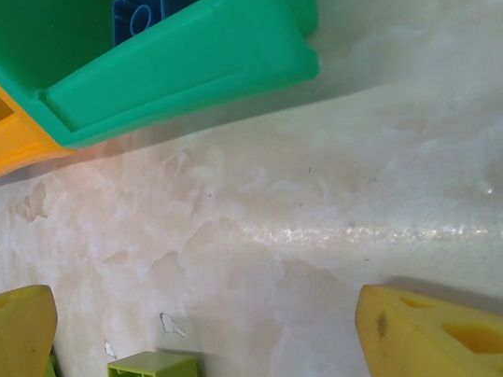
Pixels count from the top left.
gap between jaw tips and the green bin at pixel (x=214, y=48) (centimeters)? 6.6 cm
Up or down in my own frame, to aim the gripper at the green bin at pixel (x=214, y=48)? up
